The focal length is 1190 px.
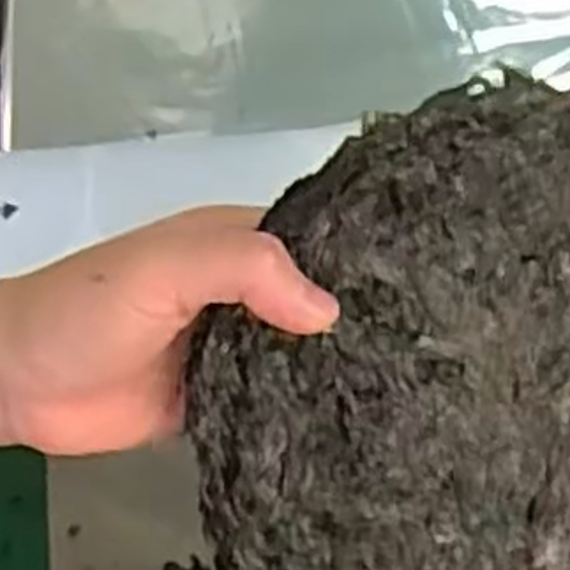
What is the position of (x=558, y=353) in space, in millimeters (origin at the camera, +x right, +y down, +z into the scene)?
(85, 21, 368)

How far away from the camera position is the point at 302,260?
0.356m

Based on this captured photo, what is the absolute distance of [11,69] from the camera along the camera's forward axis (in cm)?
108.0

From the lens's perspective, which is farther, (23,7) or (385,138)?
(23,7)

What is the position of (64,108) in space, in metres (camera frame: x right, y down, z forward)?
(-0.195, -0.156, 1.063)

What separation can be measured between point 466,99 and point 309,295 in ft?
0.247

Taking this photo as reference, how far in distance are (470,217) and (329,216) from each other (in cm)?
4.3

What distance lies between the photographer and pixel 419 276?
360 millimetres

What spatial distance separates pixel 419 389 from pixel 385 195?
61 millimetres

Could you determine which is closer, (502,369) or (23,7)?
(502,369)

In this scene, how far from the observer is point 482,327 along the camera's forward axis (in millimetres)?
365

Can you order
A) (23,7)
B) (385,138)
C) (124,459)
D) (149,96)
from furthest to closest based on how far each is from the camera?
(23,7), (149,96), (124,459), (385,138)

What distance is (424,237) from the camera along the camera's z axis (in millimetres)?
357

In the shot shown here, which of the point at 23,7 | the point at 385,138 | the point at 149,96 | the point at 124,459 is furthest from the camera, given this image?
the point at 23,7

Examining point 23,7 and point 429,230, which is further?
point 23,7

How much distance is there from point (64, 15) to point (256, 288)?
851 mm

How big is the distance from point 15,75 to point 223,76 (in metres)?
0.233

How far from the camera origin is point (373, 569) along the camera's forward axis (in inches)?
14.67

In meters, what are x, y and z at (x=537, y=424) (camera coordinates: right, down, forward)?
(0.079, 0.044, 0.370)

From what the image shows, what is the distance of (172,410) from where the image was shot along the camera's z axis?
0.399m

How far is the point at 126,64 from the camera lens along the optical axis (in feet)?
3.310

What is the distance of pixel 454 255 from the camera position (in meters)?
0.360

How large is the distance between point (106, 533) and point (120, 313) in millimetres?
456
